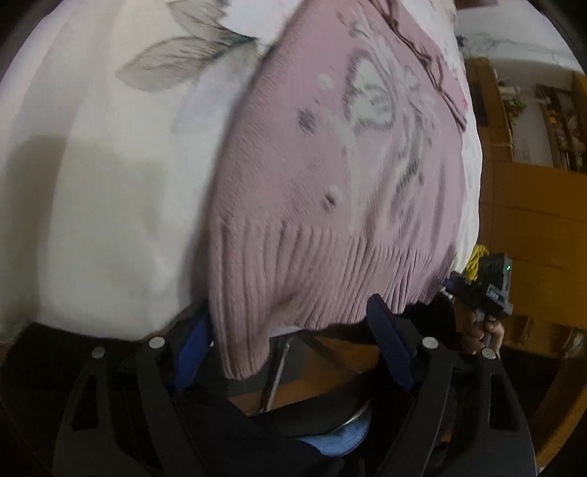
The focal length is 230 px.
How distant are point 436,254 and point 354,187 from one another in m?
0.224

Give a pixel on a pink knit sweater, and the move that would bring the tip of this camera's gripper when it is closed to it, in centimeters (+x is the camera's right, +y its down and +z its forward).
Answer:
(312, 164), offset (0.8, -7.0, -2.9)

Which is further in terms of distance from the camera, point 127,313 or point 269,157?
point 269,157

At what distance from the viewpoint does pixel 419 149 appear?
18.9 cm

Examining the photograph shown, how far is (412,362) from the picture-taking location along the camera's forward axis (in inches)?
2.57

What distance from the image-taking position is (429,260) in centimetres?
25.5

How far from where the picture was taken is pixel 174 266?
0.072 metres

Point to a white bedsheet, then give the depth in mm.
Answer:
(110, 184), 47 mm

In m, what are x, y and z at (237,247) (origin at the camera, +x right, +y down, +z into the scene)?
(-0.022, 0.003, 0.084)

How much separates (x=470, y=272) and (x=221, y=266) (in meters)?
0.684

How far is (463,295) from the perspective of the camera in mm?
299

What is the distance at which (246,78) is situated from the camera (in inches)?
2.70

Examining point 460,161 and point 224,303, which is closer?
point 224,303

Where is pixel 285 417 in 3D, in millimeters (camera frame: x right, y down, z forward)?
(-12, 241, 238)

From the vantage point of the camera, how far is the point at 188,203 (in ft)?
0.225

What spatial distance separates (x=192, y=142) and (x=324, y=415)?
364 mm

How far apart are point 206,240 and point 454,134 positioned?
0.423m

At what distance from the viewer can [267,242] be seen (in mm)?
94

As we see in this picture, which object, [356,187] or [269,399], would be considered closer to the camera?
[356,187]
